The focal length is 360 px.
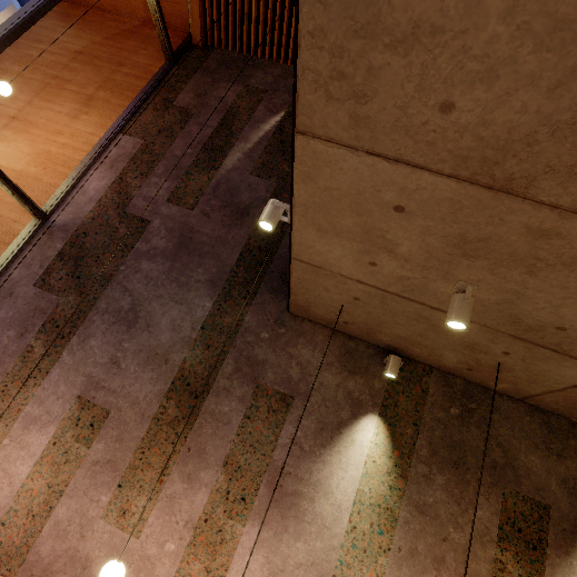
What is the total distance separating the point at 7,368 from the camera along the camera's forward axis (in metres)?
4.48

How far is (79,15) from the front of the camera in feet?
25.2

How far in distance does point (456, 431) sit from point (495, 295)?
226 centimetres

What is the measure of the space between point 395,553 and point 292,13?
8.36 metres

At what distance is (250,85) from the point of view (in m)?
6.75

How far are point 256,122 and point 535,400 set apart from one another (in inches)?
232

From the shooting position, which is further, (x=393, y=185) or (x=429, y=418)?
(x=429, y=418)

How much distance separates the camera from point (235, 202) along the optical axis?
18.4 feet

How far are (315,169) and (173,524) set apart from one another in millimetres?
3904

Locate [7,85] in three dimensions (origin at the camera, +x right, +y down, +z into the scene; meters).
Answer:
(-4.10, -2.96, 5.10)

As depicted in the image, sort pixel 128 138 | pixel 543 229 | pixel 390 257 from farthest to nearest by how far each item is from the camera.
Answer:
pixel 128 138 → pixel 390 257 → pixel 543 229

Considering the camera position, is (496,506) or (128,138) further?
(128,138)

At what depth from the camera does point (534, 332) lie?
2.99 meters

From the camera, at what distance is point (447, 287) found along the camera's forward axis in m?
2.89

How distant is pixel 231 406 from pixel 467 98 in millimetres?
3857

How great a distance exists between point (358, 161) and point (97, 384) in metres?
4.12

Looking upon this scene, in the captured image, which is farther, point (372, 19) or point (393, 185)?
point (393, 185)

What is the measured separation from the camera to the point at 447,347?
3.87 m

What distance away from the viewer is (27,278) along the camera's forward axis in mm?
5016

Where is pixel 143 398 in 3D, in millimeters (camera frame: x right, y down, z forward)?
(-1785, 1357, 4348)

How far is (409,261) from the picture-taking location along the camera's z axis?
2.79 metres

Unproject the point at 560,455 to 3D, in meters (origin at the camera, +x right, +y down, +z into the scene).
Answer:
(3.12, 1.91, 4.15)

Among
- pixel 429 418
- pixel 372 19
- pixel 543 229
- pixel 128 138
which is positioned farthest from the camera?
pixel 128 138
